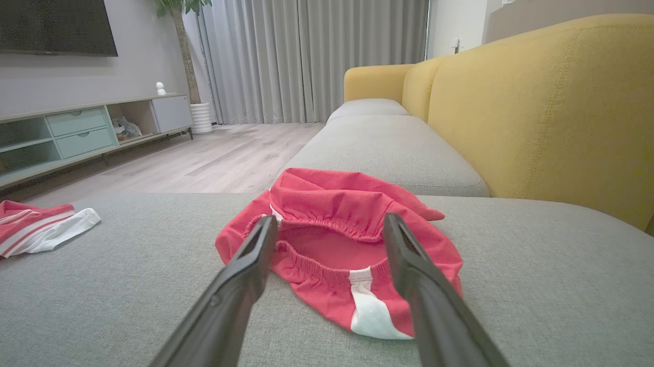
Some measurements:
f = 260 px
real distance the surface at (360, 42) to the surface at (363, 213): 12 feet
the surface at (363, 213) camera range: 1 foot
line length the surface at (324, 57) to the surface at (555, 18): 10 feet
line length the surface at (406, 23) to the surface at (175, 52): 9 feet
